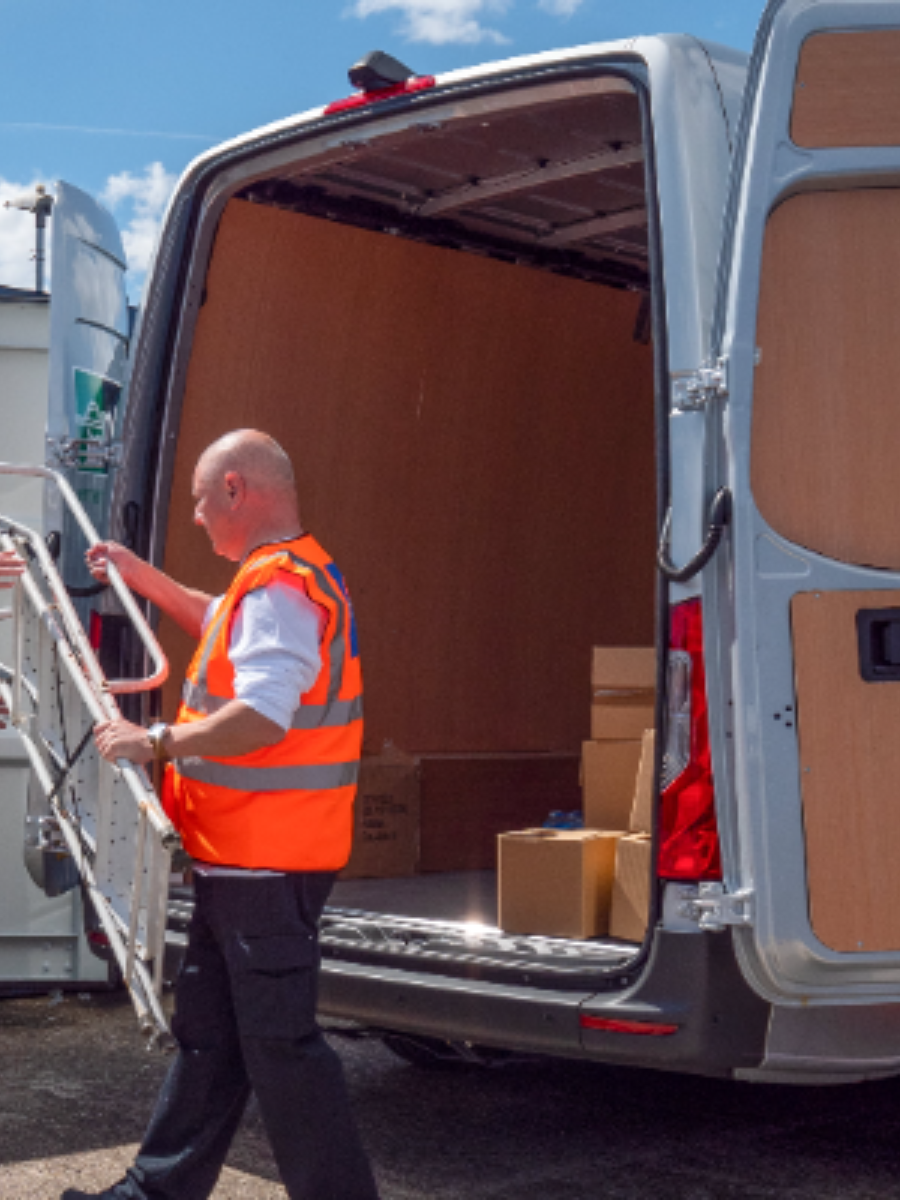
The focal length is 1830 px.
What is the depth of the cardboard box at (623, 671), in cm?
439.3
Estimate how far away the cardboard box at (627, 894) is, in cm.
377.9
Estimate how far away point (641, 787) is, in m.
3.853
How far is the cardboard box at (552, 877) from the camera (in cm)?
389.1
